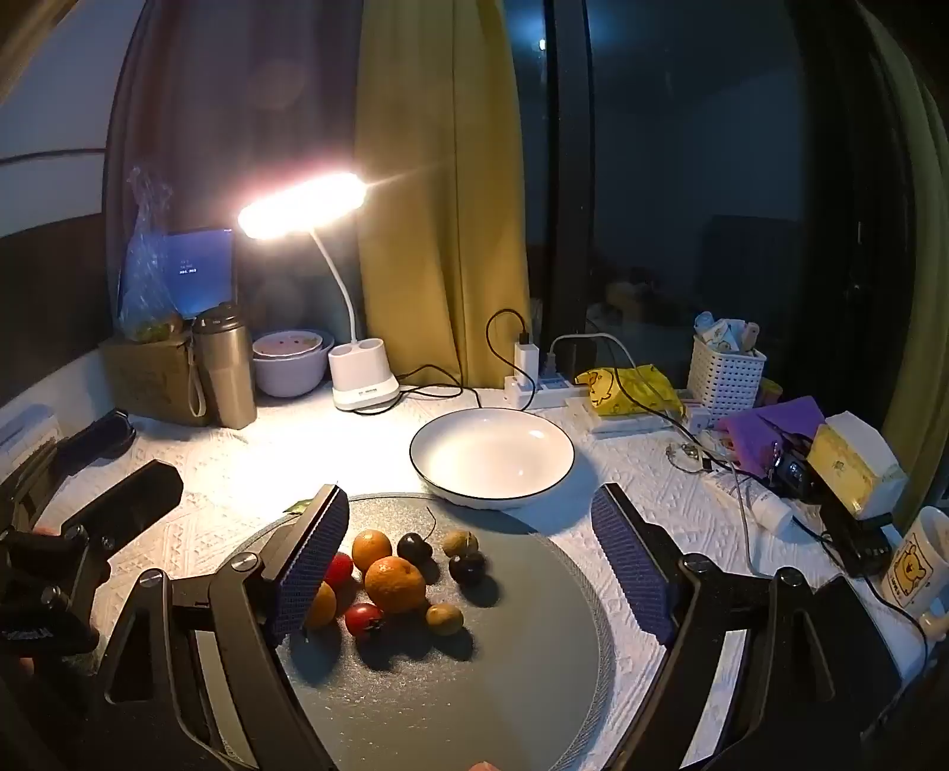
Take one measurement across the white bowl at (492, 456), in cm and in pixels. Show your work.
Physical span ≈ 17.5 cm
Edges: (410, 458), (574, 458)
Apparent span = 574 − 410 = 164 px
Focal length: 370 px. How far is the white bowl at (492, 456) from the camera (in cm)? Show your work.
Depth = focal length × physical span ÷ apparent span = 370 × 17.5 ÷ 164 = 39.5 cm
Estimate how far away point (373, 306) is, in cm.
56.1
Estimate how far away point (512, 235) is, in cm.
46.5
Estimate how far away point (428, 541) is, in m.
0.299
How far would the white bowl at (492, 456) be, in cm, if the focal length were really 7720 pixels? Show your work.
Depth = focal length × physical span ÷ apparent span = 7720 × 17.5 ÷ 164 = 823.8 cm
